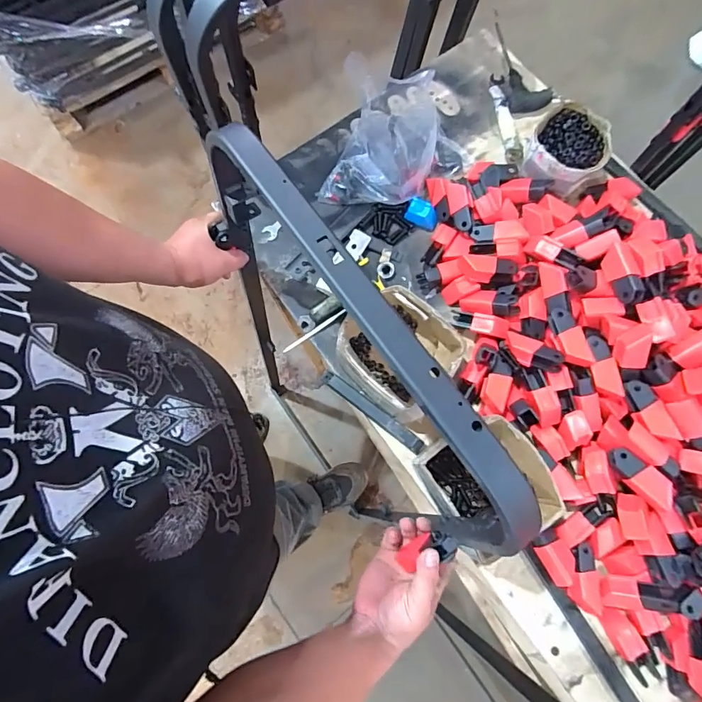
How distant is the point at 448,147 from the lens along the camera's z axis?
0.71 meters

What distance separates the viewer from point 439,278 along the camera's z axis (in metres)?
0.66

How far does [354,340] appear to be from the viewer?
0.64 m

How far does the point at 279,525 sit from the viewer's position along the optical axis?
0.85 meters

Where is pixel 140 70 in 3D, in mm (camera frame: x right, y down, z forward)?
(-829, -1102, 1636)

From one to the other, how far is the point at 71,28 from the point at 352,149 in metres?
1.36

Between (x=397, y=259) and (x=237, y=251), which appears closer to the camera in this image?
(x=237, y=251)

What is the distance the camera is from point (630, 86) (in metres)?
1.62

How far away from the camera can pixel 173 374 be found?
0.32m

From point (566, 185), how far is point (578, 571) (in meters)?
0.57

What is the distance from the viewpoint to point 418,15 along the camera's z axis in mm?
803

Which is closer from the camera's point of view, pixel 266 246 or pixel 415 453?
pixel 415 453

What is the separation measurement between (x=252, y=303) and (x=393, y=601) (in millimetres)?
675

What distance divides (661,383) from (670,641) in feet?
1.11

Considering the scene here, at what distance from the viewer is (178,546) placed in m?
0.27

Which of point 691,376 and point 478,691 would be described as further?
point 478,691

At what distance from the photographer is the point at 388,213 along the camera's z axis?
698mm

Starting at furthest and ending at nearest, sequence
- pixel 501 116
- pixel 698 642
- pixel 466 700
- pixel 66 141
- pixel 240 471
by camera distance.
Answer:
pixel 66 141 > pixel 466 700 > pixel 501 116 > pixel 698 642 > pixel 240 471

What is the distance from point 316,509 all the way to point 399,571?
0.70 meters

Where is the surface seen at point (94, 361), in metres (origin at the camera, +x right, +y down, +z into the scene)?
(-0.160, 0.006, 0.260)

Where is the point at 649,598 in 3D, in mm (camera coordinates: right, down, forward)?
(382, 317, 532)

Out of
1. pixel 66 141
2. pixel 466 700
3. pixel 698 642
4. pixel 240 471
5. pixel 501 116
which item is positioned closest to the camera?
pixel 240 471

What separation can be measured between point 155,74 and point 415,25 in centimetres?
136.8
